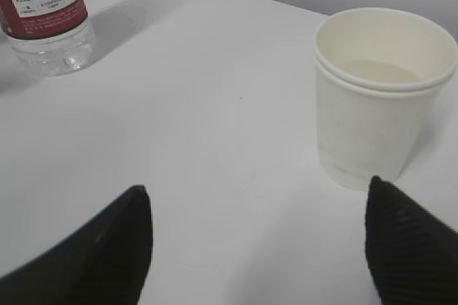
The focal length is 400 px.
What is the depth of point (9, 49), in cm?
38.1
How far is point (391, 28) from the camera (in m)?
0.236
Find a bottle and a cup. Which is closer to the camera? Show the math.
Bottle: at (41, 10), depth ≈ 30.5 cm
Cup: at (384, 60), depth ≈ 24.8 cm
Compare the depths: 24.8 < 30.5
Closer to the camera: cup
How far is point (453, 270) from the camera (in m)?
0.074
